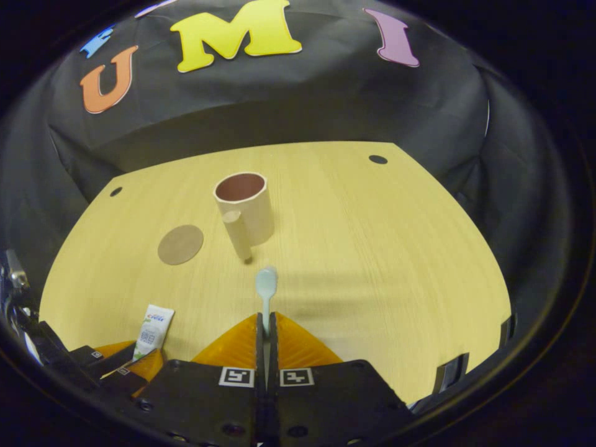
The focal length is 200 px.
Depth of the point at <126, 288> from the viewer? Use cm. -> 22.7cm
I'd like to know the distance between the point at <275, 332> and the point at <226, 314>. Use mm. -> 148mm
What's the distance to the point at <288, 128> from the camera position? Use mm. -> 519mm
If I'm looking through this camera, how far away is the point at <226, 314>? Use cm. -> 22.0cm
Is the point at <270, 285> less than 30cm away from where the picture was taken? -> yes
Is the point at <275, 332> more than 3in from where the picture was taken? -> yes
